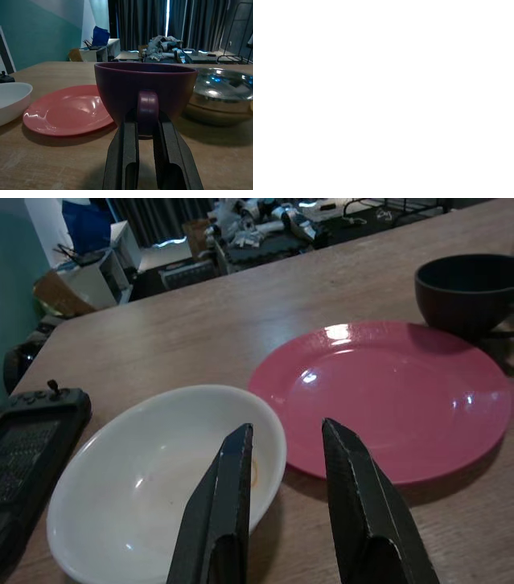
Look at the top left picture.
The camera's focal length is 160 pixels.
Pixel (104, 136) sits 0.24 m from the camera.
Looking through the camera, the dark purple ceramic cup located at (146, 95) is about 0.10 m away.
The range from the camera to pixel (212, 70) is 0.34 m.
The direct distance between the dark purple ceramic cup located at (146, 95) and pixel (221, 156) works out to 0.17 m.
